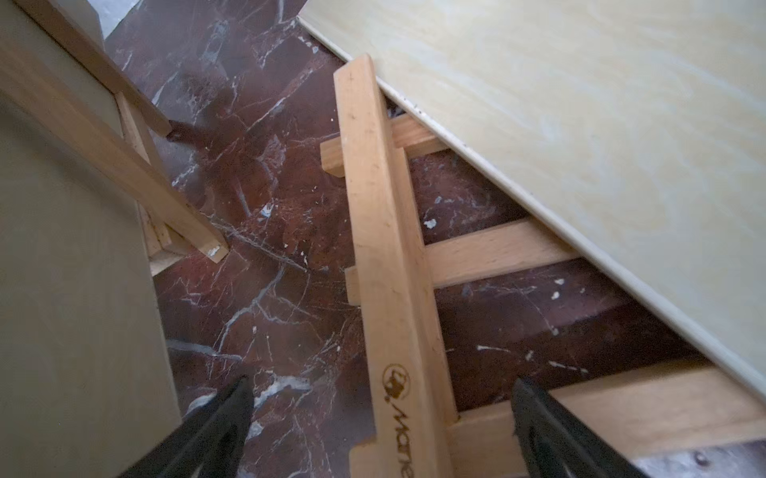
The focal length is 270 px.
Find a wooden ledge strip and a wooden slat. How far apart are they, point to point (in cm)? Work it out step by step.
Wooden ledge strip: pixel (413, 136), depth ≈ 15.1 cm
Wooden slat: pixel (509, 247), depth ≈ 12.7 cm
Offset across the image ≈ 7.1 cm
Depth offset = 15.1 − 12.7 = 2.4 cm
Straight-line distance = √(offset across the image² + depth offset²) = √(7.1² + 2.4²) = 7.5 cm
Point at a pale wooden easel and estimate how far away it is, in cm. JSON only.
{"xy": [666, 407], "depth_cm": 8.9}
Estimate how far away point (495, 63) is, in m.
0.14
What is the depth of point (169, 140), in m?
0.27
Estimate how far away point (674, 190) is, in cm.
10.0
